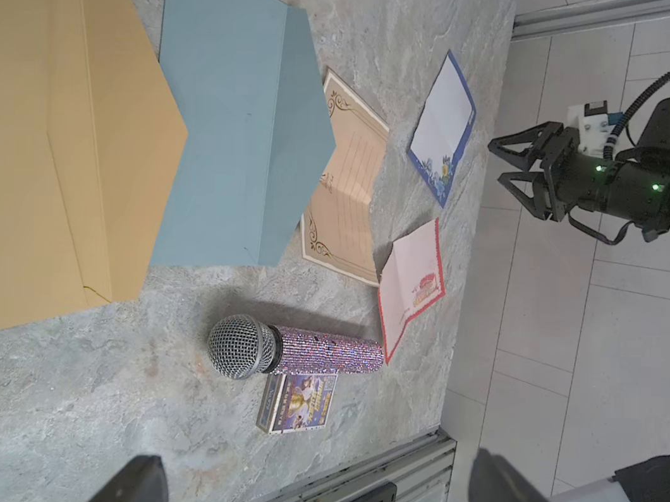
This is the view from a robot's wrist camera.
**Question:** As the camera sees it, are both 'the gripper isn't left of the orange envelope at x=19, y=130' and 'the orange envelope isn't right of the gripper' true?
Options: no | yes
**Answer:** yes

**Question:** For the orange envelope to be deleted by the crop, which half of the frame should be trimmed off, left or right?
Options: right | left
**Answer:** left

